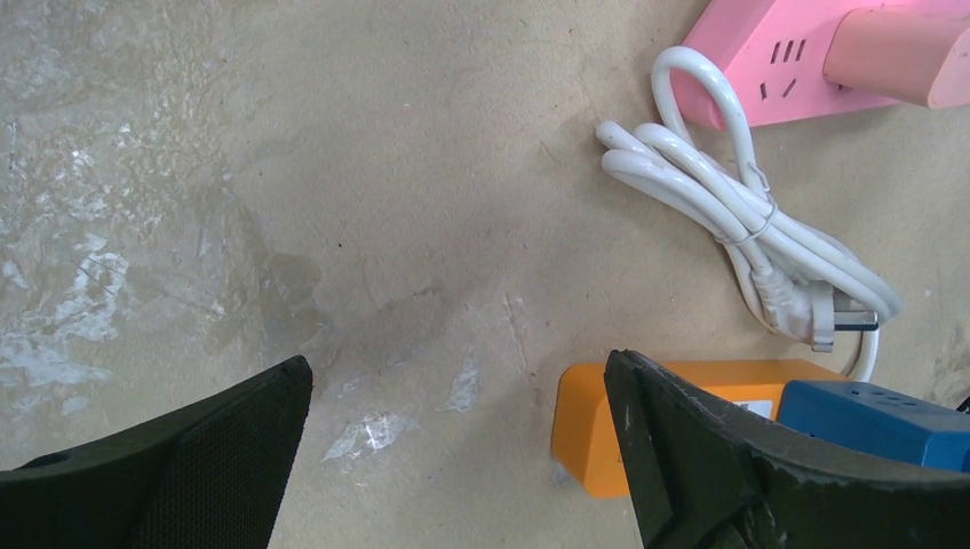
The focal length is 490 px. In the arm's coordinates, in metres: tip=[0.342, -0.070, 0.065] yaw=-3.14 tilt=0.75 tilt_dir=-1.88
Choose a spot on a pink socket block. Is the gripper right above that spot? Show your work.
Pink socket block: at (762, 39)
Going straight down, the gripper lands at: (434, 319)
Offset right in the image ≈ 0.115 m
Offset up in the image ≈ 0.109 m
Image right, in the arm's axes = (cos(yaw), sin(yaw)) = (cos(-3.14), sin(-3.14)) = (-1.000, -0.002)
Image up, in the arm's axes = (-sin(yaw), cos(yaw)) = (0.002, -1.000)
Move = offset right · image right + offset up · image up = 0.115 · (-1.000, -0.002) + 0.109 · (0.002, -1.000) = (-0.115, -0.109) m
New position = tip + move = (0.342, -0.070) + (-0.115, -0.109) = (0.227, -0.179) m
Distance to move = √((-0.115)² + (-0.109)²) = 0.158 m
Lined up (within 0.02 m)? 0.158 ≥ 0.02, so no
